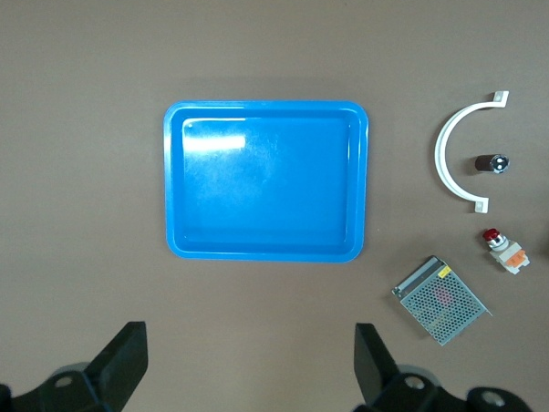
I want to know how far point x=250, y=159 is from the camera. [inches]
Somewhere near 24in.
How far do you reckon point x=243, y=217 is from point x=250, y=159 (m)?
Roughly 0.10m.
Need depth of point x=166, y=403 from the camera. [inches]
Looks like 27in.
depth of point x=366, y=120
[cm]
About 56cm.
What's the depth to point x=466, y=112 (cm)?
57cm.
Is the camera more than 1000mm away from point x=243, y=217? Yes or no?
no
